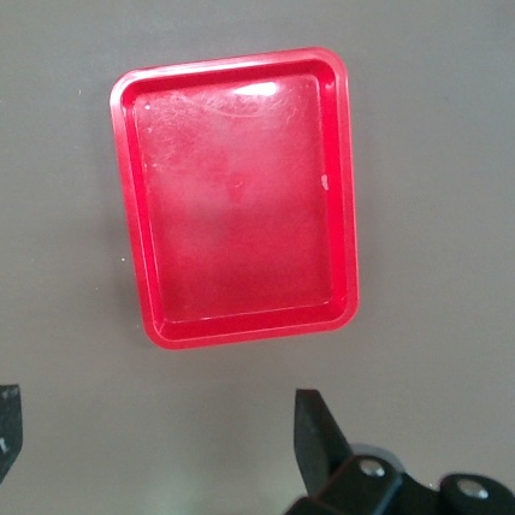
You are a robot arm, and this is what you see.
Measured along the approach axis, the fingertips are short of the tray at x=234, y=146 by 0.400 metres.
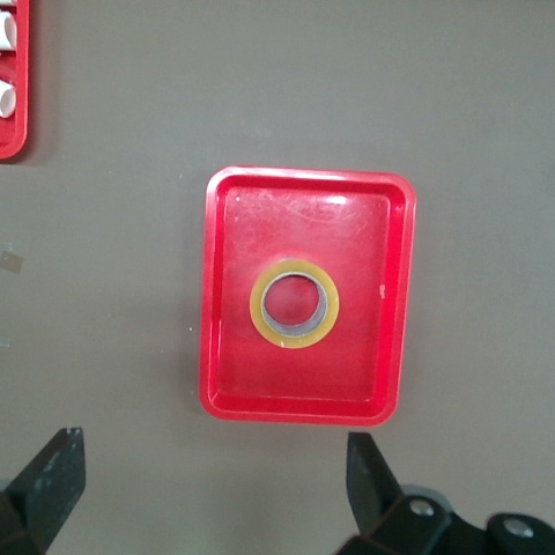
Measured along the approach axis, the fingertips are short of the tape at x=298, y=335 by 0.391 metres.
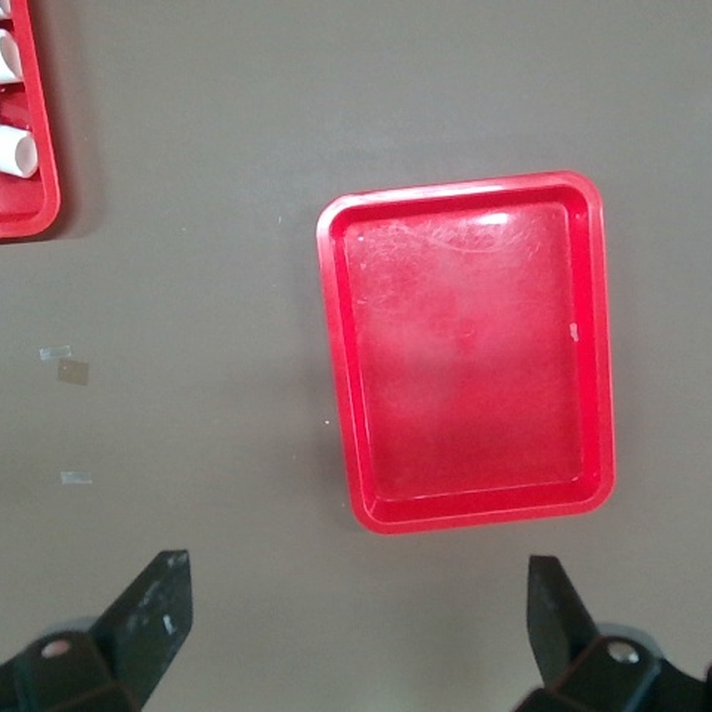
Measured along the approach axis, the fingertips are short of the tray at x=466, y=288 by 0.408 metres.
